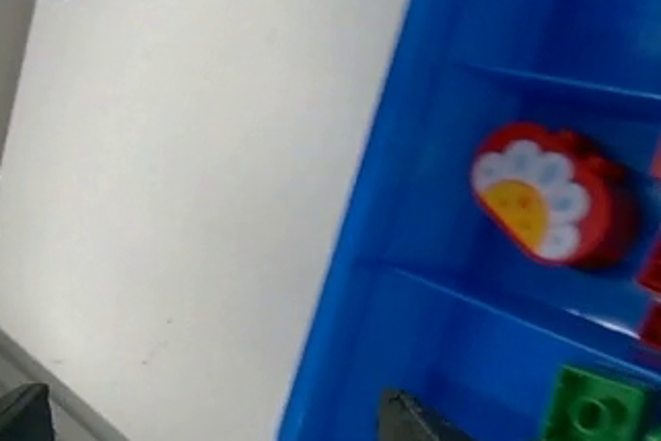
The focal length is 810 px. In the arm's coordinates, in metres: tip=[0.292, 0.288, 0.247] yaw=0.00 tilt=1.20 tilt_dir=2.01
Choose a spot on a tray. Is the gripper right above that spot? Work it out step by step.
Tray: at (575, 7)
Going straight down, the gripper lands at: (649, 409)
Gap right in the image ~ -0.023 m
Gap up in the image ~ 0.163 m
Image right, in the arm's axes = (cos(yaw), sin(yaw)) = (cos(0.00), sin(0.00)) = (1.000, 0.000)
Image up, in the arm's axes = (-sin(yaw), cos(yaw)) = (0.000, 1.000)
Move = gap right * image right + gap up * image up = -0.023 * (1.000, 0.000) + 0.163 * (0.000, 1.000) = (-0.023, 0.163) m
Target = tip + move = (0.292, 0.288) + (-0.023, 0.163) = (0.269, 0.451) m
Length of the move = sqrt((-0.023)**2 + 0.163**2) = 0.165 m
Lined up (within 0.02 m)? 0.165 >= 0.02, so no
